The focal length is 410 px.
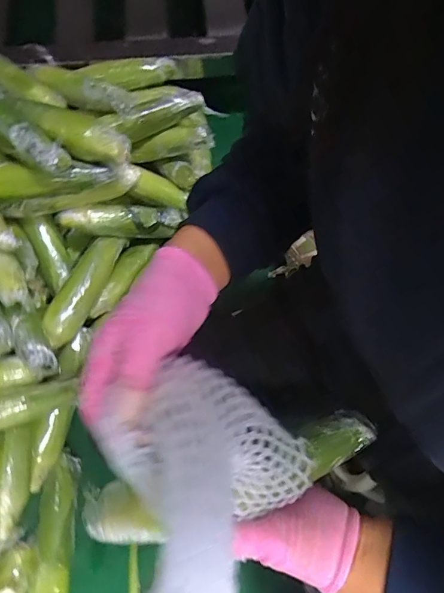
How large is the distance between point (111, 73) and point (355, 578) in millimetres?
801

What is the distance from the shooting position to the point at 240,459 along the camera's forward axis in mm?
284

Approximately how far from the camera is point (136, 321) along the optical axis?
28.8cm

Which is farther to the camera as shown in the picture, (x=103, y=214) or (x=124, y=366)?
(x=103, y=214)

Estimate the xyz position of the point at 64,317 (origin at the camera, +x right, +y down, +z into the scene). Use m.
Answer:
(-0.245, 0.032, 0.631)

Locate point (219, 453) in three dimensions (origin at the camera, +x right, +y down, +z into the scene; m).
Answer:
(-0.002, 0.099, 0.254)

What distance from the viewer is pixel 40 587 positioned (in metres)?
0.562

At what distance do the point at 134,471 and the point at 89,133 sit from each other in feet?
1.614

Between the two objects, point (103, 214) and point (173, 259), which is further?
point (103, 214)

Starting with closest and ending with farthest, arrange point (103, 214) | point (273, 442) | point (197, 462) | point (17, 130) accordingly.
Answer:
point (197, 462) → point (273, 442) → point (17, 130) → point (103, 214)

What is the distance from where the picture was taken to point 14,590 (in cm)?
53.0

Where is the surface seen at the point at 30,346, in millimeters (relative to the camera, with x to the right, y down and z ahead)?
(-267, 70, 567)

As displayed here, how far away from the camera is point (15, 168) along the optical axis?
58.1 centimetres

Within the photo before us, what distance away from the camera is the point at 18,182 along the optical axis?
0.584 metres

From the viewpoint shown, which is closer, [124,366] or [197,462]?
[197,462]

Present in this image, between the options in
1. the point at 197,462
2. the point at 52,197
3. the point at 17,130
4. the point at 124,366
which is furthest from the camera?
the point at 52,197

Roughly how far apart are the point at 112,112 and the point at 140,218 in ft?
0.578

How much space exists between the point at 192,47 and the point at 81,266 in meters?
0.481

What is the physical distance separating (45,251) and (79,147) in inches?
7.17

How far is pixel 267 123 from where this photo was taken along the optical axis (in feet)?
1.139

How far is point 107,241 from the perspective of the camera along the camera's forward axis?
26.91 inches

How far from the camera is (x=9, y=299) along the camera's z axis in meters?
0.539

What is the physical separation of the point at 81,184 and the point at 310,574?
0.556 metres
